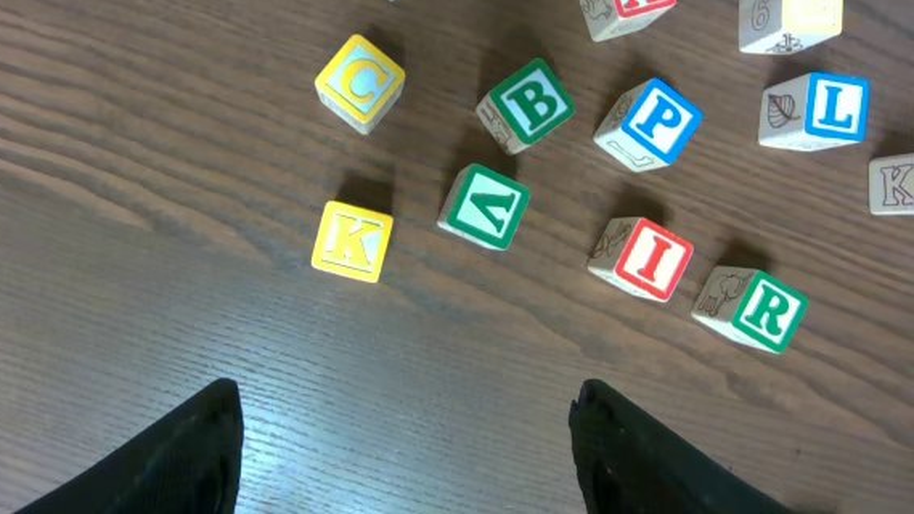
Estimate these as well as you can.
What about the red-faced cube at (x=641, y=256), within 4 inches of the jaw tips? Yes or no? No.
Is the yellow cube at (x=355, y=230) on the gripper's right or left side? Left.
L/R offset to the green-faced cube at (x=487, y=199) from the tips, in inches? 1.5 inches right.
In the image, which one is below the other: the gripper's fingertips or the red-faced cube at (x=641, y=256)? The gripper's fingertips.
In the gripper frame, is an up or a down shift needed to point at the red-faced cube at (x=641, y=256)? Down.
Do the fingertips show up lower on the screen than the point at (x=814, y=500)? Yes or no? No.
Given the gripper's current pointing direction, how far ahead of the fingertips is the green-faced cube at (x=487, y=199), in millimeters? 141 millimeters.
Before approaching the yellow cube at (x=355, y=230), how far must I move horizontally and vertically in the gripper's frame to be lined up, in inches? 0.8 inches left / 1.1 inches down.
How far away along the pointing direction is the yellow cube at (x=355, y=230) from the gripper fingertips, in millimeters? 131 millimeters.
